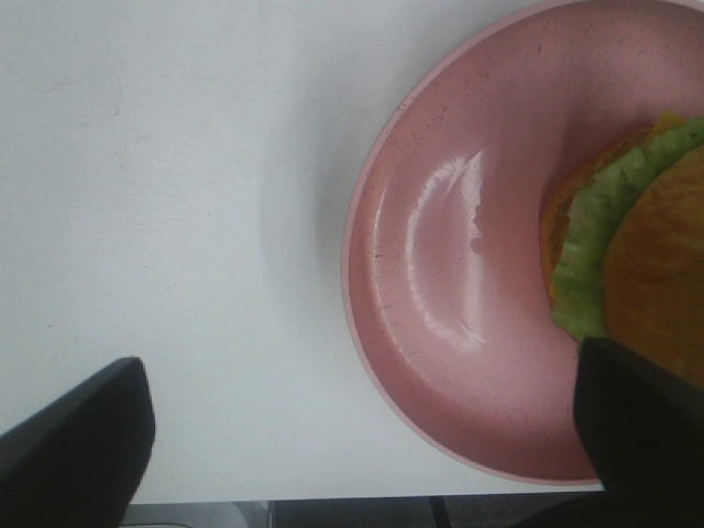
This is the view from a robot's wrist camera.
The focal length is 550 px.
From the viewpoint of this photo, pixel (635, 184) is 19.4 centimeters away.
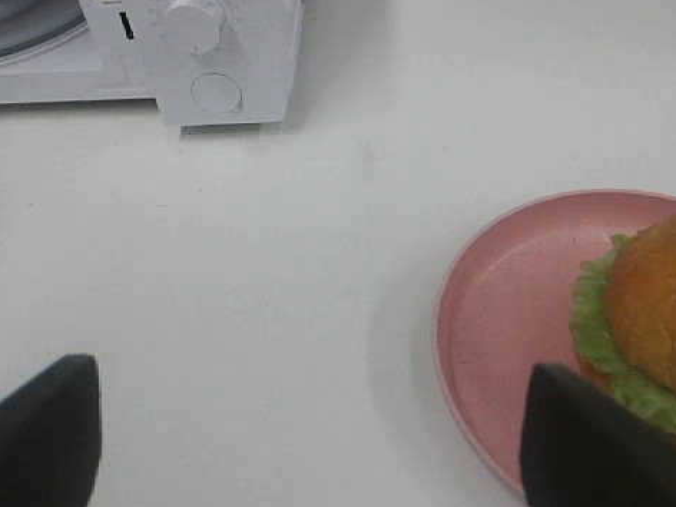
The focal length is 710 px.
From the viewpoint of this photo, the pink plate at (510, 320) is 40.1 centimeters away.
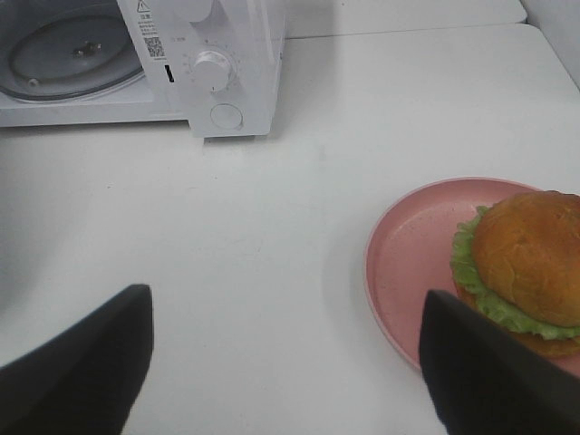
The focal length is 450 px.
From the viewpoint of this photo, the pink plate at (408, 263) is 39.5 centimeters away.
